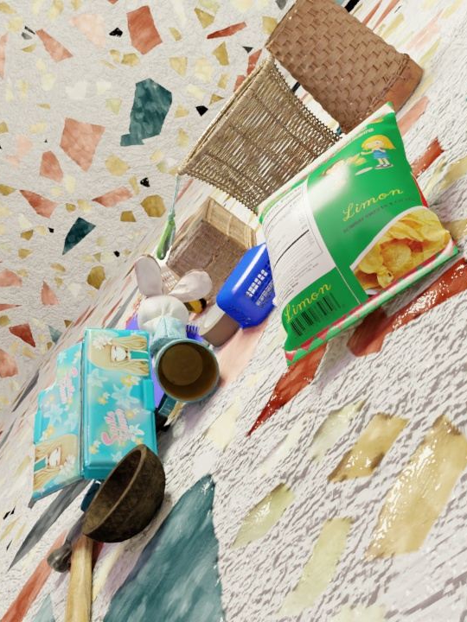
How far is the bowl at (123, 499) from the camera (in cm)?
91.9
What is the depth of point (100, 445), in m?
1.105
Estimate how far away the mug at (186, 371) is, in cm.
107.2
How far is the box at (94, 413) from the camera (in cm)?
106.4
